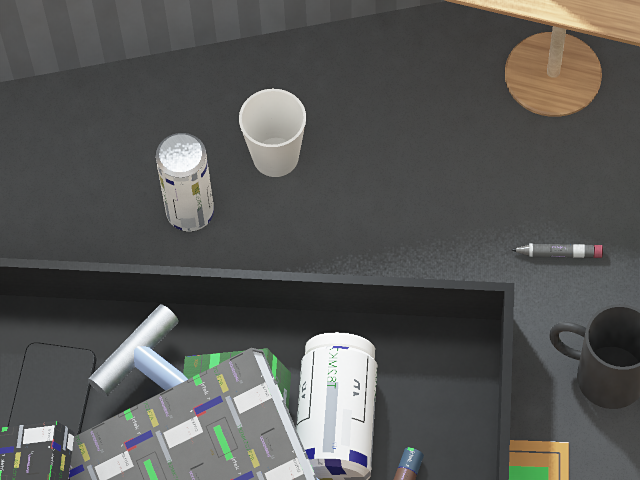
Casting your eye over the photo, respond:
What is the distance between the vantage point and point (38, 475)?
2172 mm

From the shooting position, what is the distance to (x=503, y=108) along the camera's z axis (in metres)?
2.480

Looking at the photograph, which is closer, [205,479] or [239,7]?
[205,479]

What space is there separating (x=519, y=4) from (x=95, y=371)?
577 millimetres

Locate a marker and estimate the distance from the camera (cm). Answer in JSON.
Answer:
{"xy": [561, 250], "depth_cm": 238.4}

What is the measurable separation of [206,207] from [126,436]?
30.6 centimetres

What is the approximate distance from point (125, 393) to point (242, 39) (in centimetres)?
45.4

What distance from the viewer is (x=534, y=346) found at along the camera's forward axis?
7.706ft

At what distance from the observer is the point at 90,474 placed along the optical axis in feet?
7.229

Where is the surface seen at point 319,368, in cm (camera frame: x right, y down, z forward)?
(-0.1, 13.1, 225.7)

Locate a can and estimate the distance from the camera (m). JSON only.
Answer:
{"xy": [185, 181], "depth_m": 2.311}

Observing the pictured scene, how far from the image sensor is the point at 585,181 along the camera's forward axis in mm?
2436

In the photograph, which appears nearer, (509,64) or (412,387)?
(412,387)

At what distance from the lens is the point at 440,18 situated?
2535 millimetres

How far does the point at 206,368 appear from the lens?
2266mm

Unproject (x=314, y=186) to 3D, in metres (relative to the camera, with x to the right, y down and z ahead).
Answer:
(-0.006, -0.059, 2.441)

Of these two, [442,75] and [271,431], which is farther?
[442,75]

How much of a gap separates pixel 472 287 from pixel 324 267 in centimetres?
18.4

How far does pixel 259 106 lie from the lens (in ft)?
7.910
